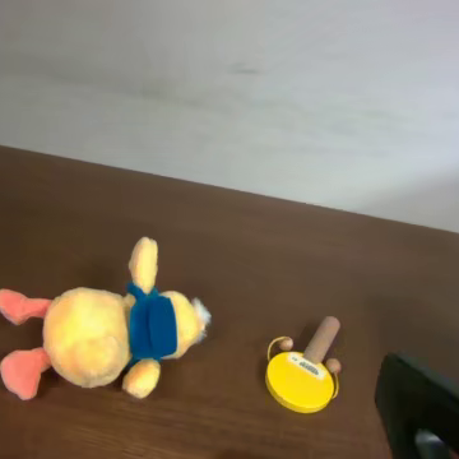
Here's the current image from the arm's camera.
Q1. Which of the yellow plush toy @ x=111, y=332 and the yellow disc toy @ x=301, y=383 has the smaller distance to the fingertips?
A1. Go with the yellow plush toy.

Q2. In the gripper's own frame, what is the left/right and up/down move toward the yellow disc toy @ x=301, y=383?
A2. The alignment correction needed for the yellow disc toy @ x=301, y=383 in gripper coordinates is 3.5 inches to the right and 6.6 inches down.

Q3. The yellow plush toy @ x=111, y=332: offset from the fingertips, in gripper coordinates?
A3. Move the gripper 1.9 inches to the left, 4.2 inches down and 5.6 inches forward.

